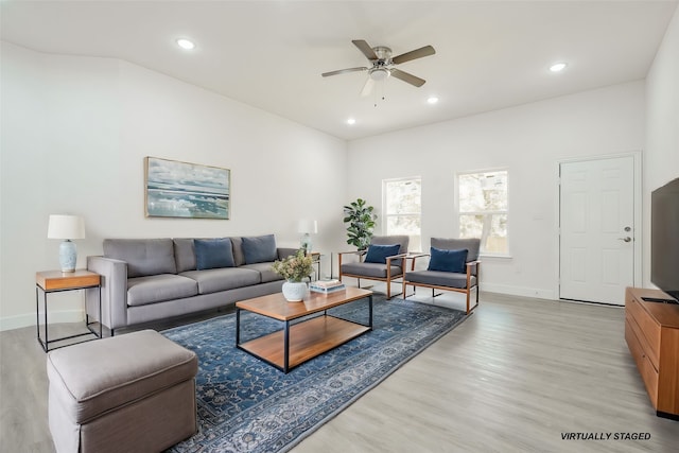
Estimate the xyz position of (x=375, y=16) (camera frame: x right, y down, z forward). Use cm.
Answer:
(32, -188, 275)

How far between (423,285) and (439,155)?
268 cm

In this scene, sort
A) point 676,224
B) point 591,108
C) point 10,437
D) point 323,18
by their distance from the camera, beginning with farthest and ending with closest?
point 591,108
point 323,18
point 676,224
point 10,437

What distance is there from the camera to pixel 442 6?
262 centimetres

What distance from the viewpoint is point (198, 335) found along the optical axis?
3.00 m

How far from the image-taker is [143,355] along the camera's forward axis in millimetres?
1522

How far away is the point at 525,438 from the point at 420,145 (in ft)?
16.6

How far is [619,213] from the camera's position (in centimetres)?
408

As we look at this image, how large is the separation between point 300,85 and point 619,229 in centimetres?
466

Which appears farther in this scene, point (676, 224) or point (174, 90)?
point (174, 90)

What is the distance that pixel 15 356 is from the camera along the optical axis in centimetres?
253

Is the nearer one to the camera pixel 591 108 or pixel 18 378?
pixel 18 378

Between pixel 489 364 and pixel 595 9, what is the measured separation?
124 inches

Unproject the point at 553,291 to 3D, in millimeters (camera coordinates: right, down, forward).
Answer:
(3151, 954, 4535)

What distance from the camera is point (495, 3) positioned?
8.48 ft

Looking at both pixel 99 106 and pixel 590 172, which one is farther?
pixel 590 172

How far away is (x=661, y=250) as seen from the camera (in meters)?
2.38

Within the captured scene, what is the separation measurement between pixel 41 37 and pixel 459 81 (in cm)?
464

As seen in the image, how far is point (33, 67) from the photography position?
3285 millimetres

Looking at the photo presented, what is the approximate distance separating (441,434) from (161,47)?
4203mm

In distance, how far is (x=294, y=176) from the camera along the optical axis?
225 inches

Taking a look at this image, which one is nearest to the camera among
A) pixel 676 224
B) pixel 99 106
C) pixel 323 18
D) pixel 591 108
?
pixel 676 224

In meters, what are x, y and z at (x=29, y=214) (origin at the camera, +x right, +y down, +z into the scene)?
(-3.27, -0.12, 3.24)
